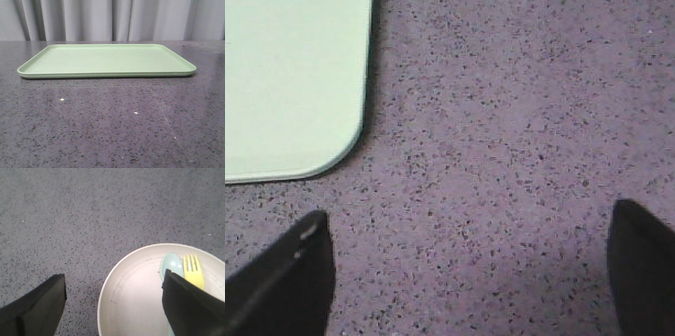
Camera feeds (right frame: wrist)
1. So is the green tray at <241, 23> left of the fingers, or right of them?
left
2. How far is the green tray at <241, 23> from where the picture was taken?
about 36.7 centimeters
